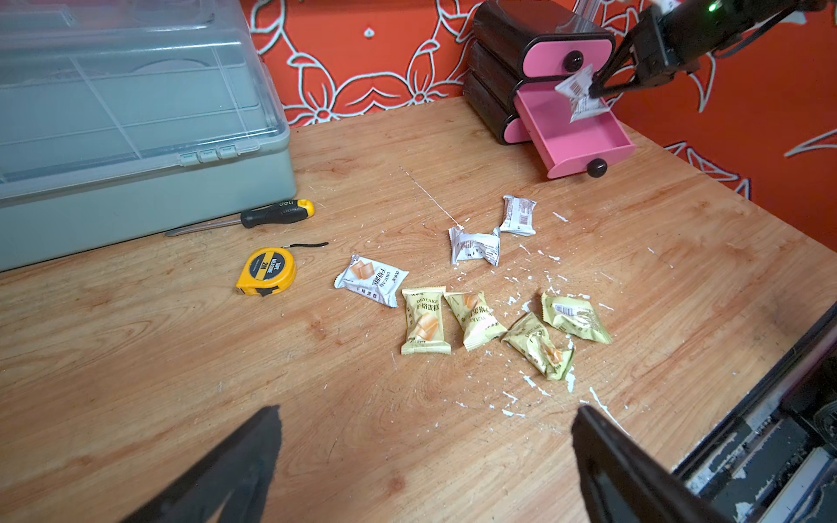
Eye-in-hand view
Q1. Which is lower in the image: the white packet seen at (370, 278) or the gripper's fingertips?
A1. the gripper's fingertips

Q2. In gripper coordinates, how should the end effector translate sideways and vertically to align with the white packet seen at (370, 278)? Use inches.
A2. left by 2.5 inches; down by 4.1 inches

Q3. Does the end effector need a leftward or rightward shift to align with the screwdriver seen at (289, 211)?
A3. left

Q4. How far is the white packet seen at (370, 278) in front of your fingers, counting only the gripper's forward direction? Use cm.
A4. 25.2 centimeters

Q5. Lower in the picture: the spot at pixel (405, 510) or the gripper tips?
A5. the spot at pixel (405, 510)

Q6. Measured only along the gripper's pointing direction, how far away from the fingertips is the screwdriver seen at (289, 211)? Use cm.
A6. 33.7 centimeters

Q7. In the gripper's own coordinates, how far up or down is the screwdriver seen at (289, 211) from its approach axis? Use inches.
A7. down by 2.0 inches

